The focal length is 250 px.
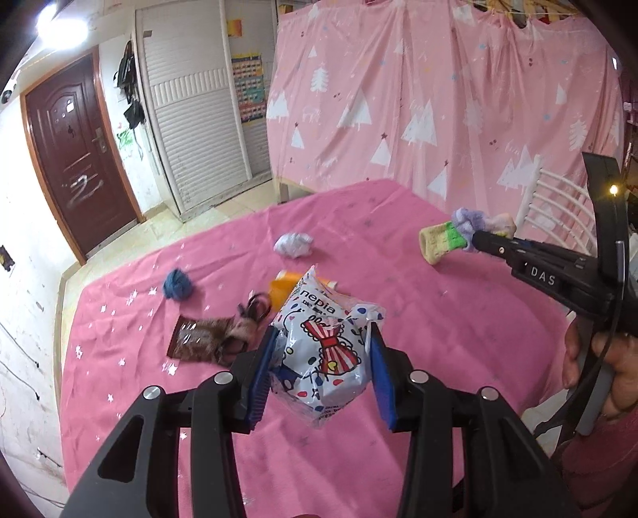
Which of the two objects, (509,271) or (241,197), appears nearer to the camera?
(509,271)

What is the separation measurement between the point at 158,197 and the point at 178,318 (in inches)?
100.49

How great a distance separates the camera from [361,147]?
1.181 m

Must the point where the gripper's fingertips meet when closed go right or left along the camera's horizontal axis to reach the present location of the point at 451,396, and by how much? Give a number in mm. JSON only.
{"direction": "right", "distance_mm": 43}

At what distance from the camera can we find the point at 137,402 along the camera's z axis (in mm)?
55

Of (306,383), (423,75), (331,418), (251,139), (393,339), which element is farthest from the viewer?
(251,139)

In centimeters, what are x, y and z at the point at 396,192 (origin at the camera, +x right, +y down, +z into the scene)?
(12.6, -13.2, 38.0)

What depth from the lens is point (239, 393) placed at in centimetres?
7.2

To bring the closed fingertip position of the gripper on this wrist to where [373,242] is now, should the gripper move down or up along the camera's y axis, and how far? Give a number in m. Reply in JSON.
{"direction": "up", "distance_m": 0.069}

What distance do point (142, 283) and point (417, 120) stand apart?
119.9 cm

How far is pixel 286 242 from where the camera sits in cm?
26.2

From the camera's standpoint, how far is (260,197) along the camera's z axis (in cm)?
205.8

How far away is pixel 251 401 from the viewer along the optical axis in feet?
0.228

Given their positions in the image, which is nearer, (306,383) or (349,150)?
(306,383)

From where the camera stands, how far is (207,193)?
1941mm

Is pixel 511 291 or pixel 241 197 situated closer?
pixel 511 291

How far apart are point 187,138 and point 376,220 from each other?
1.944 meters

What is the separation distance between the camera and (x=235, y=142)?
6.162 feet

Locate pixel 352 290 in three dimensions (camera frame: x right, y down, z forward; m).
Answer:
(0.031, 0.019, 0.236)

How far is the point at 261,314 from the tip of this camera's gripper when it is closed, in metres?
0.094

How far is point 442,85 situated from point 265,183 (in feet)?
6.135

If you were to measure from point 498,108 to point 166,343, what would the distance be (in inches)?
50.72

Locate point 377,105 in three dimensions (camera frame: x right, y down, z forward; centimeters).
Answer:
(28.3, -83.5, 100.7)

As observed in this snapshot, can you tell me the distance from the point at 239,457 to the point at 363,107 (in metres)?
1.378

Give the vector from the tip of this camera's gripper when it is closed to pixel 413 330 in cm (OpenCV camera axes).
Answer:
(8.0, 1.7, 6.5)

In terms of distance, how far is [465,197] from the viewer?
0.926m

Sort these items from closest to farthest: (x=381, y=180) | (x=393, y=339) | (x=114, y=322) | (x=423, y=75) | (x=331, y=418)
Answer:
(x=331, y=418) < (x=393, y=339) < (x=114, y=322) < (x=381, y=180) < (x=423, y=75)
